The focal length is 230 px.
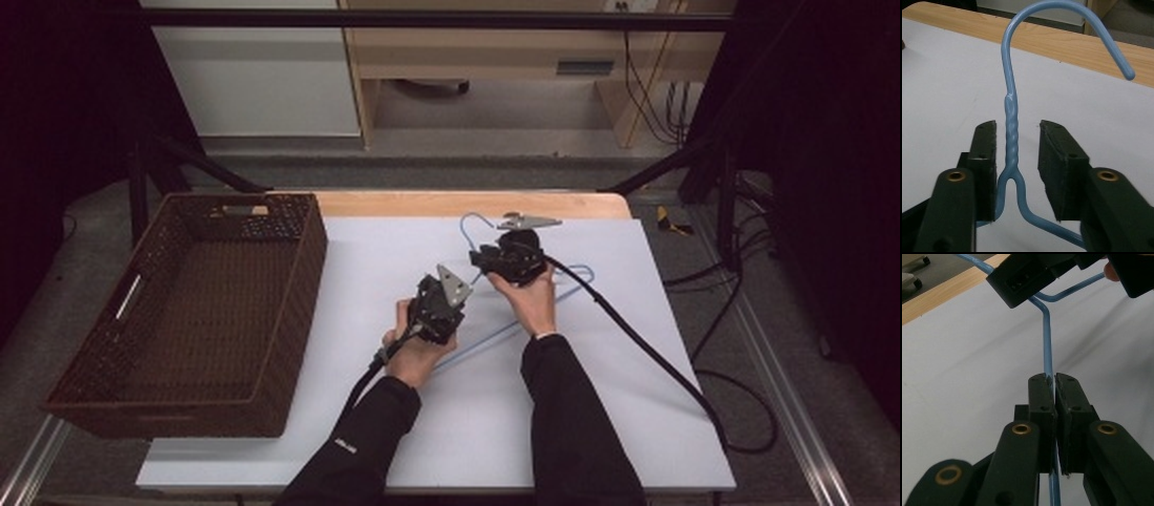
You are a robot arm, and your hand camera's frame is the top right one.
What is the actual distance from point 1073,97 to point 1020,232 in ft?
0.44

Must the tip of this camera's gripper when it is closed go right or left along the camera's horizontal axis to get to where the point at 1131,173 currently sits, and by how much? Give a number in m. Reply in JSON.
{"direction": "right", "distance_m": 0.080}

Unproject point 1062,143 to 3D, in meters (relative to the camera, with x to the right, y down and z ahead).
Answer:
(0.012, 0.006, 0.085)

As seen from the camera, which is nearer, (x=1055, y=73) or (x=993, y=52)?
(x=1055, y=73)

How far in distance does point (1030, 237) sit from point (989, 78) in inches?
6.82

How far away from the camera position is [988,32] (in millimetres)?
359

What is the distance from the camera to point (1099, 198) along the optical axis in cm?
6.6

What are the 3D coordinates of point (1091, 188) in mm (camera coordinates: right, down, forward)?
(19, 19, 71)

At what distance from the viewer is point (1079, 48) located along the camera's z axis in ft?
1.02

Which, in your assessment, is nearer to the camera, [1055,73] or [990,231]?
[990,231]

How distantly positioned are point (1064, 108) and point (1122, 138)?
0.184 feet

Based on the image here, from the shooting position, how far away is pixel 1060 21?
1.38m

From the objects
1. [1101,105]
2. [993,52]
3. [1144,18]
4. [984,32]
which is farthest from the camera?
[1144,18]

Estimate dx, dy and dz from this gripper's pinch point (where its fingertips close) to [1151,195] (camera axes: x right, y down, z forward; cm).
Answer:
(8.8, 4.1, 5.3)

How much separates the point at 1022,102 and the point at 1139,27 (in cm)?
141.2

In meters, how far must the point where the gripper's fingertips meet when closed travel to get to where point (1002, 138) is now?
0.09

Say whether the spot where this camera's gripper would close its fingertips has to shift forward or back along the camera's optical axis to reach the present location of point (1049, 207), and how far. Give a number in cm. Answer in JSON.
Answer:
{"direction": "forward", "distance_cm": 5.1}

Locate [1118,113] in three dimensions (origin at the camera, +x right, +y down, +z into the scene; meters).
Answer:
(0.080, -0.012, 0.214)

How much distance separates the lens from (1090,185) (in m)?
0.07

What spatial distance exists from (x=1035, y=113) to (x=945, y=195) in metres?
0.17

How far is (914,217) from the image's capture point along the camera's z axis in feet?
0.20

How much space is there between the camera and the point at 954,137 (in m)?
0.21

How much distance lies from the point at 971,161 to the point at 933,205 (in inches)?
0.80

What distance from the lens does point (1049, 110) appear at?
221 mm

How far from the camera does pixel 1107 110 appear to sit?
0.709 ft

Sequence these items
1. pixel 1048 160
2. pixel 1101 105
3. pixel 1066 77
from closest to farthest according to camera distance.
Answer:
1. pixel 1048 160
2. pixel 1101 105
3. pixel 1066 77

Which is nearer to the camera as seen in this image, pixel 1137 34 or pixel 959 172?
pixel 959 172
